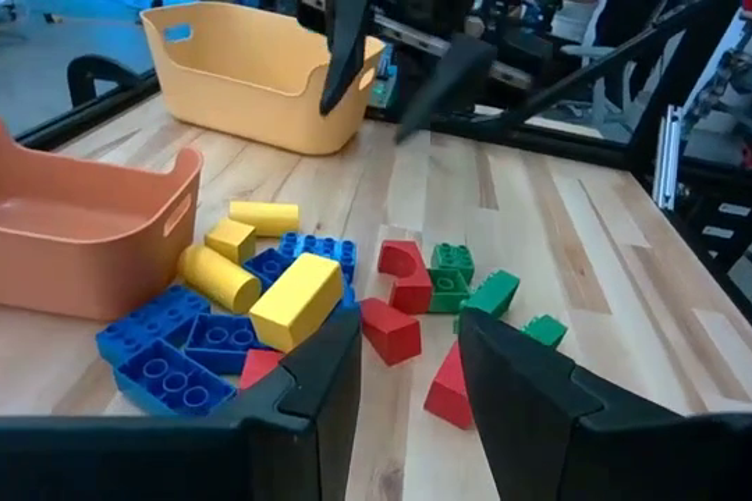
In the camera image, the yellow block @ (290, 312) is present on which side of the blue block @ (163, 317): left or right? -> right
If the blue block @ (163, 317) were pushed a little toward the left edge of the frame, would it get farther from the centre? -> yes
